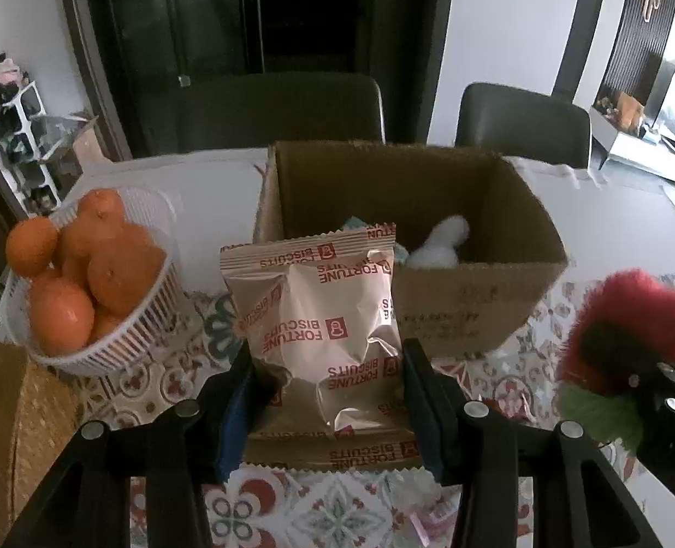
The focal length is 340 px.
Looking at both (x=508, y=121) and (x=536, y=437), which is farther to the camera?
(x=508, y=121)

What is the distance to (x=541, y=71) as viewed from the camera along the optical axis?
1099mm

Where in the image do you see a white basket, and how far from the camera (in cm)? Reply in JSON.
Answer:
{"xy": [128, 349], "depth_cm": 28.2}

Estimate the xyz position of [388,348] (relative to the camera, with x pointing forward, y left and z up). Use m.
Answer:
(0.104, -0.016, -0.024)

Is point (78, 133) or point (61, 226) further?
point (78, 133)

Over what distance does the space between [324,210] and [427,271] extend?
0.561ft

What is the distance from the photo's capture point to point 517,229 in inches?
11.20

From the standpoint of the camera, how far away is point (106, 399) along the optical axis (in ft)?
0.913

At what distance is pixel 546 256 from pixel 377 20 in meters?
1.384

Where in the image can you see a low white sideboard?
(663, 153)

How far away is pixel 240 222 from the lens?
433mm

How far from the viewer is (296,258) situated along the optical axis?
11.2 centimetres

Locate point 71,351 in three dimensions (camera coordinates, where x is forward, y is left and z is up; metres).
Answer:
(0.229, 0.240, -0.073)

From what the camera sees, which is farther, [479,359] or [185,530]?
[479,359]

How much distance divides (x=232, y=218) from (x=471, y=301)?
0.331 m

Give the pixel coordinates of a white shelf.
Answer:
(27, 147)

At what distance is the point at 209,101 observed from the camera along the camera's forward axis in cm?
49.6

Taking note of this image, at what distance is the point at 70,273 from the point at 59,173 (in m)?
1.481

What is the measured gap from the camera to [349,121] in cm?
52.9

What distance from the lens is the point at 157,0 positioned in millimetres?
875
